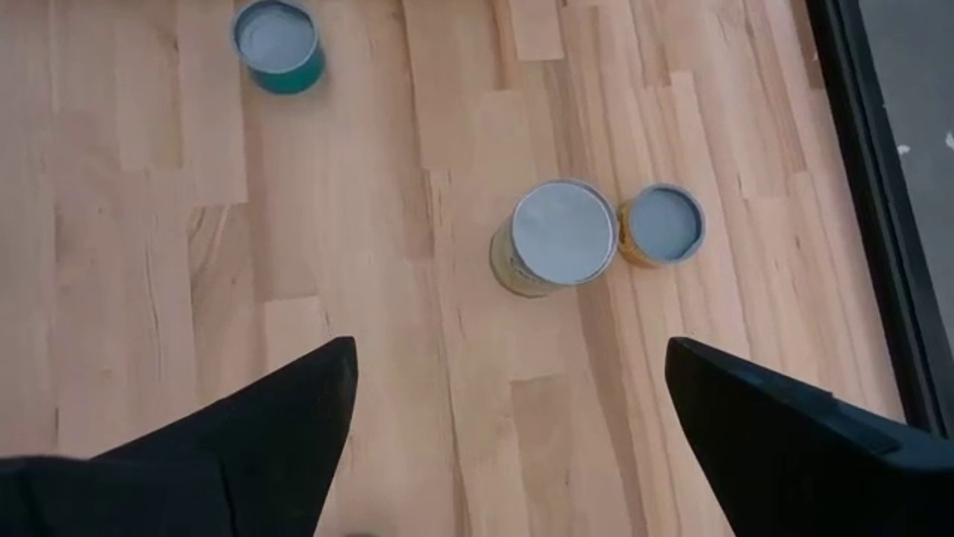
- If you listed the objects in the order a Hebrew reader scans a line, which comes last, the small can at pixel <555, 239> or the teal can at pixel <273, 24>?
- the teal can
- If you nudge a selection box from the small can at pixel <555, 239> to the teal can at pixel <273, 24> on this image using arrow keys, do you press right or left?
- left
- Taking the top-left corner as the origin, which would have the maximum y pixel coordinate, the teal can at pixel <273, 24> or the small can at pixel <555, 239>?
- the small can
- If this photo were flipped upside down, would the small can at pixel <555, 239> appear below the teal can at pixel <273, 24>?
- no
